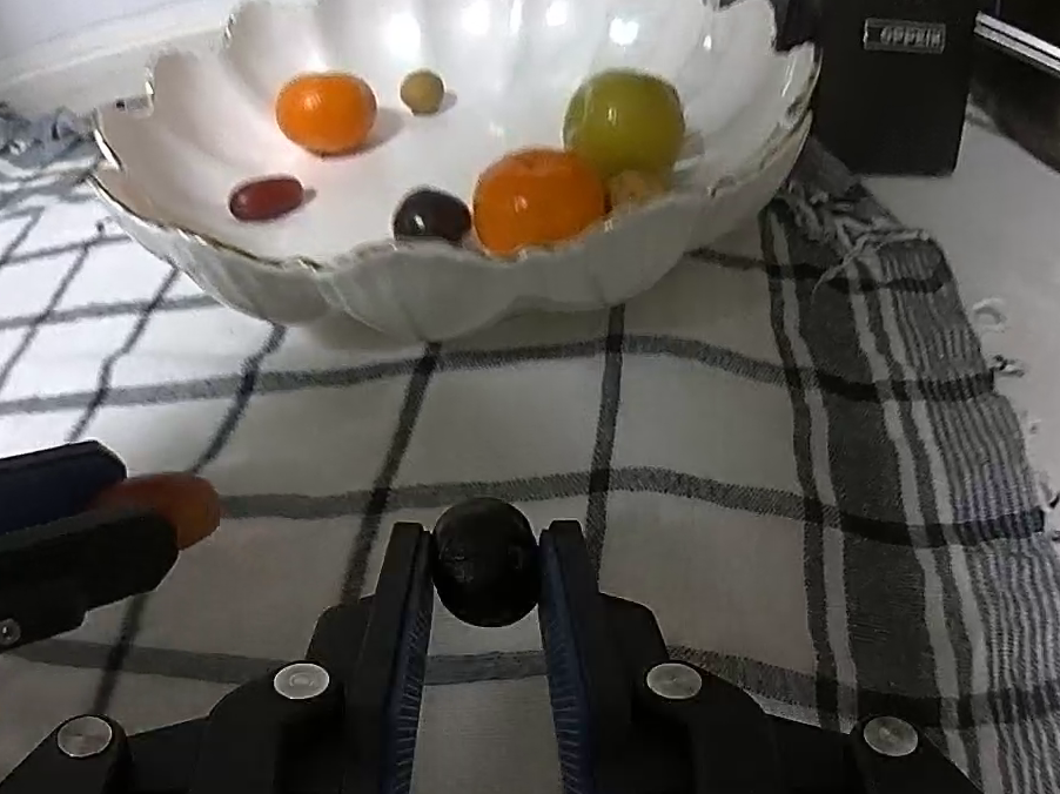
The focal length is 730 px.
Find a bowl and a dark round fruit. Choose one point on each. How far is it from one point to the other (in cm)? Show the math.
Bowl: pixel (475, 22), depth ~ 36.5 cm
Dark round fruit: pixel (483, 559), depth ~ 11.5 cm
Difference in the image plane ~ 21.1 cm
Depth difference = 36.5 - 11.5 = 25.0 cm
Distance = sqrt(difference in the image plane**2 + depth difference**2) = sqrt(21.1**2 + 25.0**2) = 32.7 cm
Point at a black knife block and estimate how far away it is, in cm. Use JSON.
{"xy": [904, 11], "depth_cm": 24.5}
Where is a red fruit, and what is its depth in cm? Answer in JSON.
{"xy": [175, 500], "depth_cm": 12.9}
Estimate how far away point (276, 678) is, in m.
0.078
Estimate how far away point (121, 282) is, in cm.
29.1
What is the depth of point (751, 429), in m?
0.202
